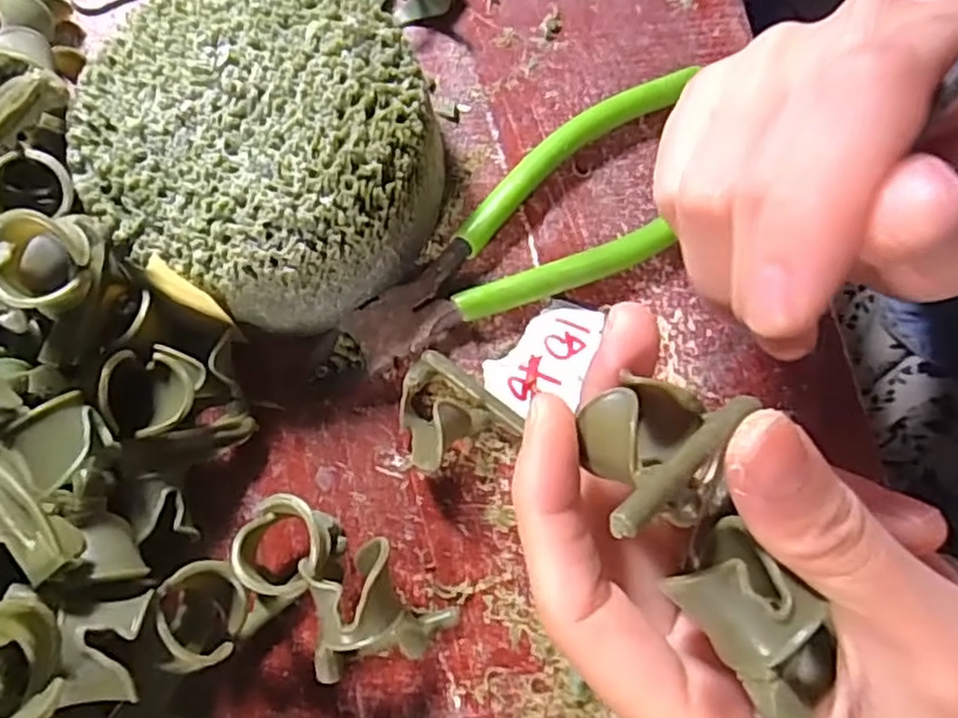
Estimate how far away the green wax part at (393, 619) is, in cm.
18.3
